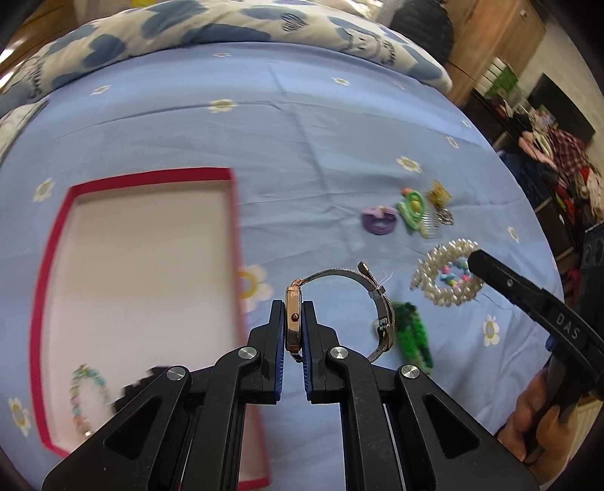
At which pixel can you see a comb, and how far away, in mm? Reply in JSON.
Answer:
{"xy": [432, 227], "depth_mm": 292}

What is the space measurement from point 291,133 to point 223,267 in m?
0.223

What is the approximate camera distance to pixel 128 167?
0.232 metres

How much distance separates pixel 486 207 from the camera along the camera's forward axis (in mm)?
370

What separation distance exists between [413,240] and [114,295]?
0.339 metres

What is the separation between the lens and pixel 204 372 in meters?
0.072

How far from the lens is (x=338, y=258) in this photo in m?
0.234

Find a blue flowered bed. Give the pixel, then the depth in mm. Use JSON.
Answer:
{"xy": [302, 124], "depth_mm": 330}

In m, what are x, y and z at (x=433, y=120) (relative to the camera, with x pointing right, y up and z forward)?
(0.421, 0.381, 0.520)

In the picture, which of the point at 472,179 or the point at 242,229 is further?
the point at 472,179

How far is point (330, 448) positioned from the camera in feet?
0.457

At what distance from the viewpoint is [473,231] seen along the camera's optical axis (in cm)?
31.6

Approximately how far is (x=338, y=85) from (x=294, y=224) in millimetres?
433

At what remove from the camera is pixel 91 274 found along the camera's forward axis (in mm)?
166

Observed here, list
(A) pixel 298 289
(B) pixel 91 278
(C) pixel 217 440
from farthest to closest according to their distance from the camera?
(B) pixel 91 278, (A) pixel 298 289, (C) pixel 217 440

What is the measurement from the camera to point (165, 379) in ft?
0.205

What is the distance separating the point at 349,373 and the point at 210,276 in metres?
0.159

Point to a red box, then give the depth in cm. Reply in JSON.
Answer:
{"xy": [234, 211], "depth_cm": 21.1}

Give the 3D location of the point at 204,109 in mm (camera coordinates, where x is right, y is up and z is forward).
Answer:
(-139, 224, 308)

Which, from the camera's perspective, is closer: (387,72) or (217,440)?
(217,440)

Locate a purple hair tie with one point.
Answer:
(379,223)
